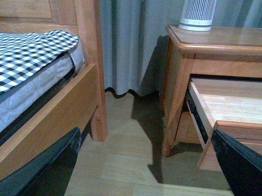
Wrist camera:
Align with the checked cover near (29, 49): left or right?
left
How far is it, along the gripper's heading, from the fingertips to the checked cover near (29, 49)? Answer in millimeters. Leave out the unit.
284
